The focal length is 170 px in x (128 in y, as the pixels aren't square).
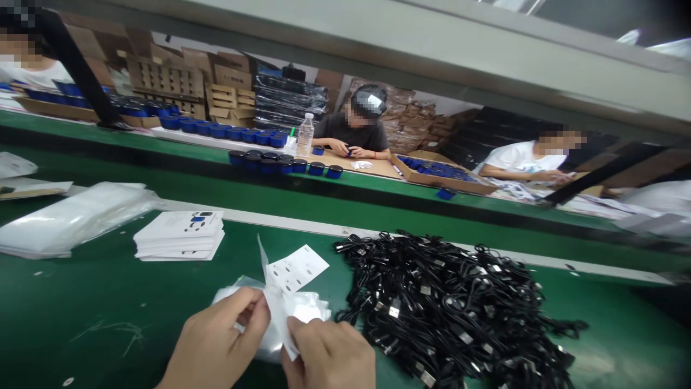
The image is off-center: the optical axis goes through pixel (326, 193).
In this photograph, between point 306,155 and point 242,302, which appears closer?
point 242,302

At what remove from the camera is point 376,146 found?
1048 millimetres

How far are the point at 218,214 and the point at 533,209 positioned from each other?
4.548 ft

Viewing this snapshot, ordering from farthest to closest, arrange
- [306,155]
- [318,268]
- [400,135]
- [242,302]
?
[400,135] → [306,155] → [318,268] → [242,302]

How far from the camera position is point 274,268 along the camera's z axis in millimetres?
295

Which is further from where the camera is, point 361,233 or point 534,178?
point 534,178

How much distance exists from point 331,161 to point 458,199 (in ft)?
2.144

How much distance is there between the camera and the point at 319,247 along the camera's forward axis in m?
0.370

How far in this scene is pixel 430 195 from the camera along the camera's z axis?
76.4 cm

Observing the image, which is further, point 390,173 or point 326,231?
point 390,173

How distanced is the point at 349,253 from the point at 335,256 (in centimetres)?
3.2

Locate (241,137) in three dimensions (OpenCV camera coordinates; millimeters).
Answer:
(-366, -322, 727)

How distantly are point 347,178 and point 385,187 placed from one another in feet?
0.563

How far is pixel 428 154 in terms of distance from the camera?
353.5 cm

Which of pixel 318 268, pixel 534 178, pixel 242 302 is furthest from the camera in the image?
pixel 534 178

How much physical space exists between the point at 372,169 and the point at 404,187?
0.185 m

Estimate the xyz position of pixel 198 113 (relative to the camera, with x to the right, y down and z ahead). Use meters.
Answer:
(-2.170, -1.827, 2.863)

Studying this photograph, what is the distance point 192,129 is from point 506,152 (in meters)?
1.944

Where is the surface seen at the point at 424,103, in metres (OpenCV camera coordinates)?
(1.833, -2.253, 3.144)

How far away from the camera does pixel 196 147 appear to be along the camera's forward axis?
2.224 feet

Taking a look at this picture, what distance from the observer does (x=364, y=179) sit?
0.749 m

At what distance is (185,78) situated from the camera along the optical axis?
2560 millimetres

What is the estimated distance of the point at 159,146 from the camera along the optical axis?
62.6 cm
